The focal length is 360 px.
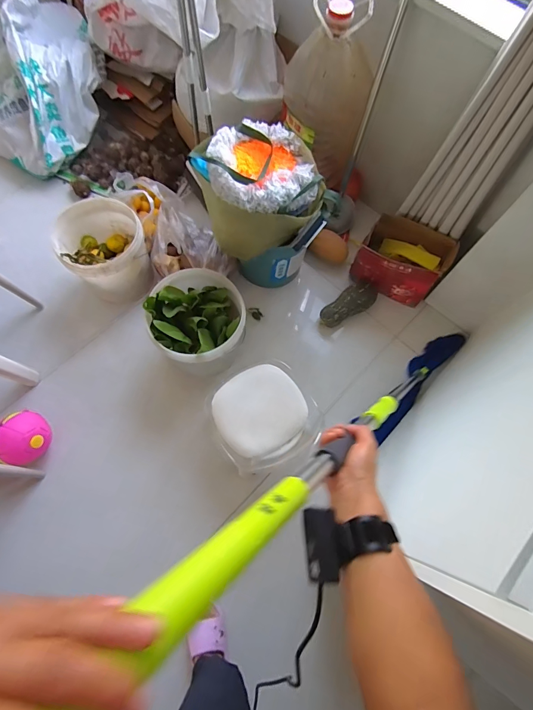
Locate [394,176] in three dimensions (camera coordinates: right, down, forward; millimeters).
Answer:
(463, -644, 1305)

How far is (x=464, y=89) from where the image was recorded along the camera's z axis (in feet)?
3.38

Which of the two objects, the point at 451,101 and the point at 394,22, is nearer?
the point at 394,22

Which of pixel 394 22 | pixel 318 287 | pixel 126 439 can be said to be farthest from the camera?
pixel 318 287

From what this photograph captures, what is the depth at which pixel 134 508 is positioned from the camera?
1198 millimetres

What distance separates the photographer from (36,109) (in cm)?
127.9

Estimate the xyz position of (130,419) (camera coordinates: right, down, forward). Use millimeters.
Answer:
(-457, 215, 1214)

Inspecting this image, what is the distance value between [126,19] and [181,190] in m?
0.55

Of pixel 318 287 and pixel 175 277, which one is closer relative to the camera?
pixel 175 277

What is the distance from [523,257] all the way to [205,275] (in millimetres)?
877

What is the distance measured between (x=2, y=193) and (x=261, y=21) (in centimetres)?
122.9

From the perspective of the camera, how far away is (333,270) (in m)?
1.34

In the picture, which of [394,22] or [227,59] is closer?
[394,22]

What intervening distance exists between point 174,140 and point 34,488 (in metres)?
1.38

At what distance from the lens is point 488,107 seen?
83.0cm

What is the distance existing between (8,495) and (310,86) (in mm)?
1470

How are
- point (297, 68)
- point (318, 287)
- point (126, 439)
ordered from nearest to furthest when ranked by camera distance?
point (297, 68), point (126, 439), point (318, 287)

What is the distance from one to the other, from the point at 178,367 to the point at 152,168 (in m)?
0.81

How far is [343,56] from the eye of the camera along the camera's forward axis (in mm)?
965

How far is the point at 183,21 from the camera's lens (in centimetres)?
83.1

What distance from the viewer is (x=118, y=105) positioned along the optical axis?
1462mm

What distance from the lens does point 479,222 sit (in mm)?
1110

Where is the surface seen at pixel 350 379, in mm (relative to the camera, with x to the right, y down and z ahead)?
(291, 85, 1249)
